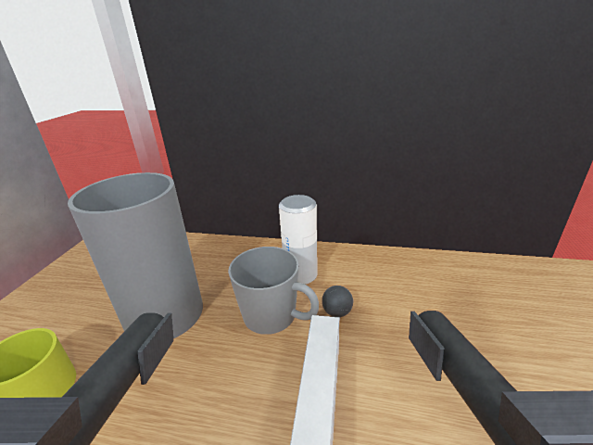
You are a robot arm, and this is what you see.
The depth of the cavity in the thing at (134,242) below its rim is 18.7cm.
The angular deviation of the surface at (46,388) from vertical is 0 degrees.
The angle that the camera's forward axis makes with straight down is 60 degrees.
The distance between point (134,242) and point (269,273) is 19.0cm.
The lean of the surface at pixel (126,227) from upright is 0 degrees.
